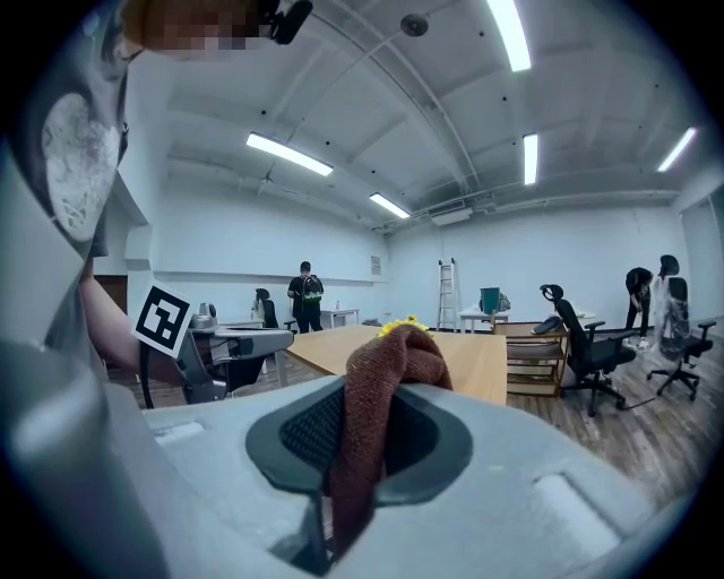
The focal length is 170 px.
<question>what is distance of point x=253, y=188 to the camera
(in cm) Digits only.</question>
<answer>261</answer>
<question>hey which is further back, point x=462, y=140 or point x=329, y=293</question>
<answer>point x=329, y=293</answer>
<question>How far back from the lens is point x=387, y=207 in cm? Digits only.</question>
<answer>330</answer>
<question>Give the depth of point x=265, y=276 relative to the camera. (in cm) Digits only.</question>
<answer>289</answer>
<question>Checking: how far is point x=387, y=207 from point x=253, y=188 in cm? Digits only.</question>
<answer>264</answer>
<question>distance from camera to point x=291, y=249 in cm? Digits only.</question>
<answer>324</answer>
